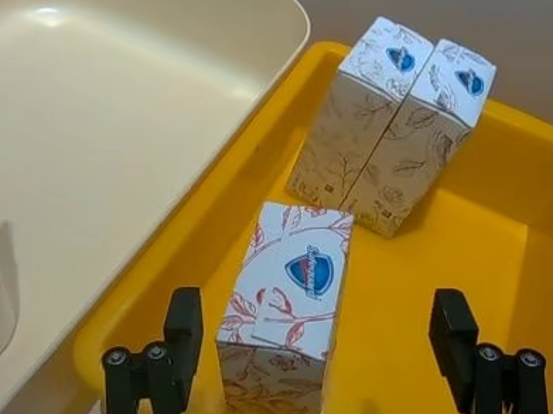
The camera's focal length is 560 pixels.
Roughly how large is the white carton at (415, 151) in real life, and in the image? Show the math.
Physical size ≈ 11.0 cm
Endpoints: (371, 226), (474, 54)
Size in the image = √((474 - 371)² + (226 - 54)²) = 200 px
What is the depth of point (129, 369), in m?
0.142
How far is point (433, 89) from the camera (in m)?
0.264
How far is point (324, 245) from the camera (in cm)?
19.5
